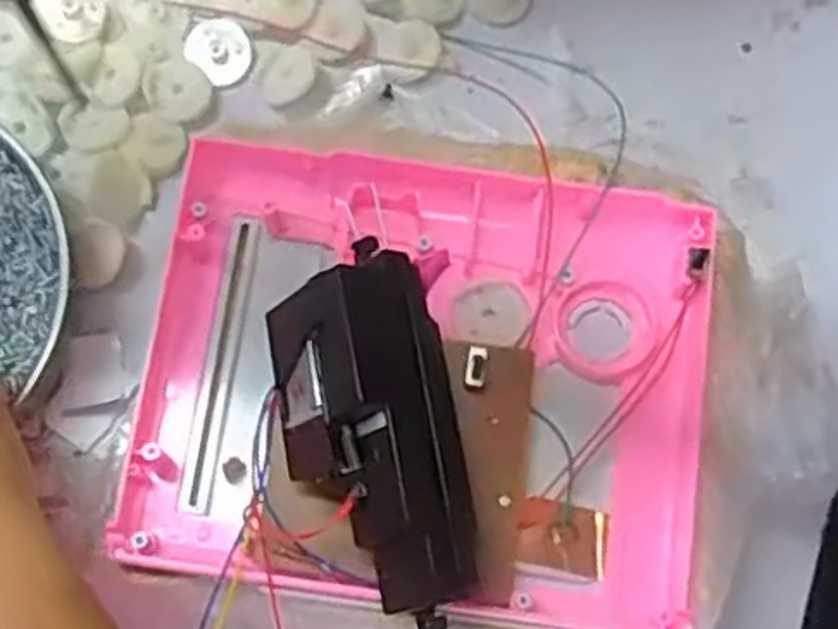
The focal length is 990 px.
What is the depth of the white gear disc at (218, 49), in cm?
35.2
